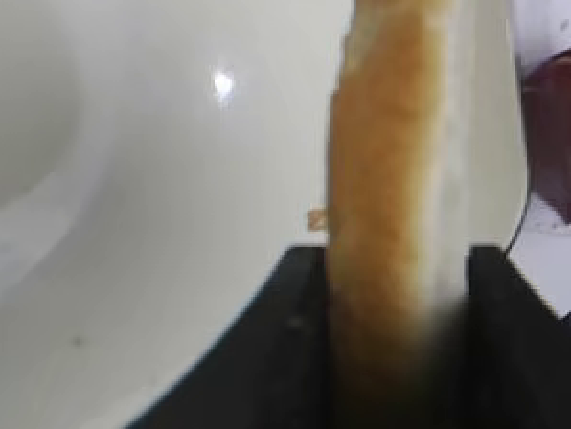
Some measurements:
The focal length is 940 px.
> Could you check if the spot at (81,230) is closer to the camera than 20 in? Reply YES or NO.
YES.
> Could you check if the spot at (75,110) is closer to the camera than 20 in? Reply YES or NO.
YES.
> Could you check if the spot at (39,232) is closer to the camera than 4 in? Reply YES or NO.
NO.
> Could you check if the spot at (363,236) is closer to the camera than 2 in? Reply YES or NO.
NO.
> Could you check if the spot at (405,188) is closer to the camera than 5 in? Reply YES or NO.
YES.
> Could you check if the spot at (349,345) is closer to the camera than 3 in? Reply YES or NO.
NO.
